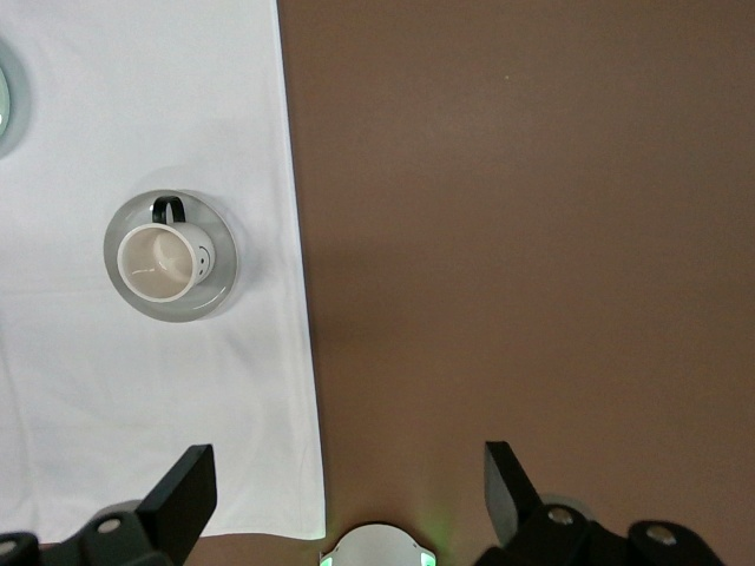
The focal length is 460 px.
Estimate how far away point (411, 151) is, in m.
0.599
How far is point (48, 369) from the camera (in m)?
0.678
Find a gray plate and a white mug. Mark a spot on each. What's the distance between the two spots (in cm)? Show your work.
Gray plate: pixel (205, 297), depth: about 64.4 cm
White mug: pixel (166, 258), depth: about 62.8 cm
Gap in the image plane: about 7.3 cm
Depth gap = 64.4 - 62.8 = 1.6 cm
Total distance = sqrt(gap in the image plane^2 + depth gap^2) = sqrt(7.3^2 + 1.6^2) = 7.5 cm
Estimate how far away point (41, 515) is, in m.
0.733
